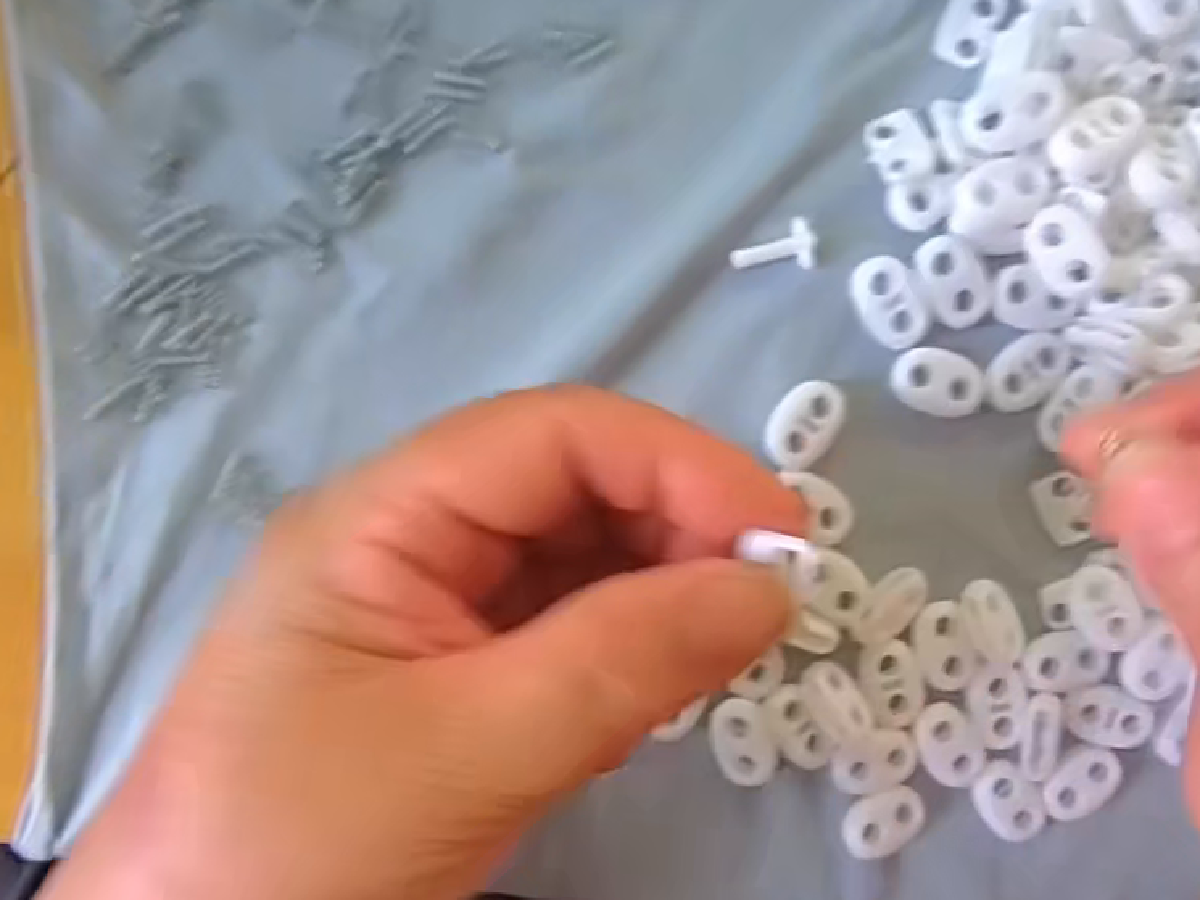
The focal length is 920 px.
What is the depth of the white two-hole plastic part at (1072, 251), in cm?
21.0
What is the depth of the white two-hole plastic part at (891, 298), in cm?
21.7
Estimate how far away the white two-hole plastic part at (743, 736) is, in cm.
22.2
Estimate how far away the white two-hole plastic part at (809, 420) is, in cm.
21.8
